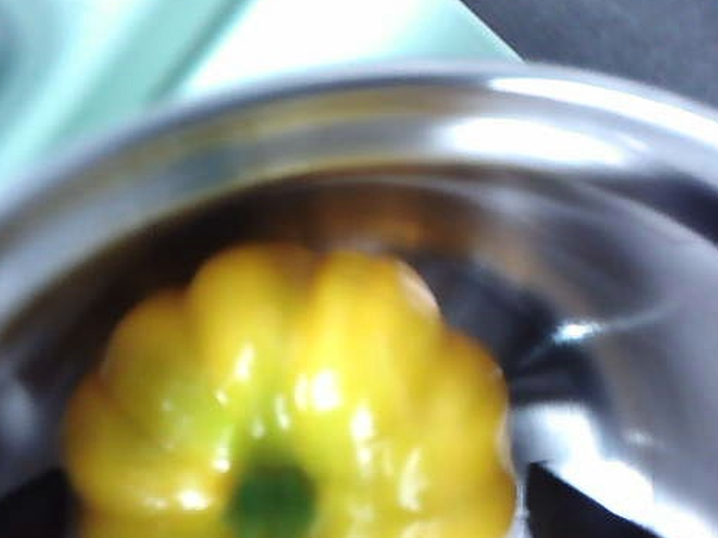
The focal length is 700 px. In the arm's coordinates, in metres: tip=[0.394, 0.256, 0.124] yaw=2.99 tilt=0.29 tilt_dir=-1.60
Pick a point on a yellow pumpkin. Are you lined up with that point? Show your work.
Yellow pumpkin: pixel (292, 464)
Going straight down, the gripper lands at: (300, 489)
Error right in the picture ≈ -0.001 m
Error up in the picture ≈ 0.011 m
Picture right, in the arm's axes = (cos(yaw), sin(yaw)) = (cos(2.99), sin(2.99)) = (-0.989, 0.151)
Picture up, in the arm's axes = (-sin(yaw), cos(yaw)) = (-0.151, -0.989)
Move = error right · picture right + error up · picture up = -0.001 · (-0.989, 0.151) + 0.011 · (-0.151, -0.989) = (-0.001, -0.011) m
New position = tip + move = (0.394, 0.256) + (-0.001, -0.011) = (0.393, 0.245) m
Length of the move = √((-0.001)² + (-0.011)²) = 0.011 m
Lined up (within 0.02 m)? 0.011 < 0.02, so yes
